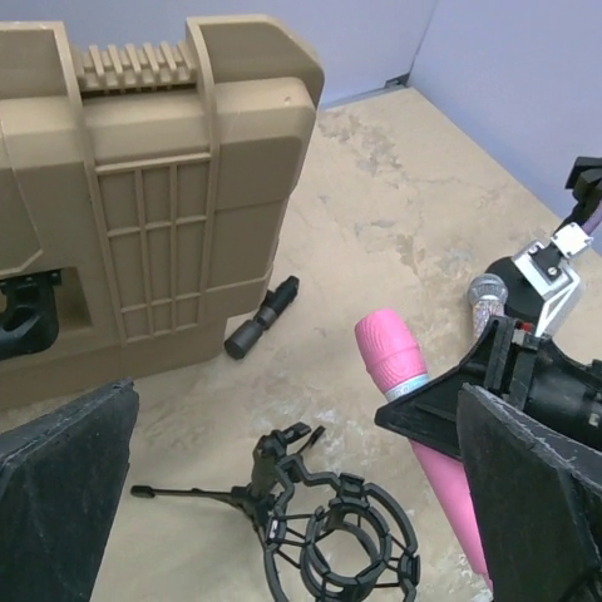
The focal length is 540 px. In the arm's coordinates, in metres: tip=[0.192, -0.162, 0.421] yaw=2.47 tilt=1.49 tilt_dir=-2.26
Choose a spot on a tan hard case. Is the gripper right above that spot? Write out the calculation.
Tan hard case: pixel (14, 213)
Going straight down, the gripper lands: below the image
Error right in the image ≈ -0.123 m
Error up in the image ≈ 0.108 m
Image right, in the arm's axes = (cos(yaw), sin(yaw)) = (cos(2.47), sin(2.47)) = (-0.783, 0.622)
Image up, in the arm's axes = (-sin(yaw), cos(yaw)) = (-0.622, -0.783)
Move = error right * image right + error up * image up = -0.123 * (-0.783, 0.622) + 0.108 * (-0.622, -0.783) = (0.029, -0.161) m
Target = tip + move = (0.192, -0.162) + (0.029, -0.161) = (0.221, -0.323) m
Length of the move = sqrt(0.029^2 + (-0.161)^2) = 0.164 m
Lined up (within 0.02 m)? 0.164 >= 0.02, so no
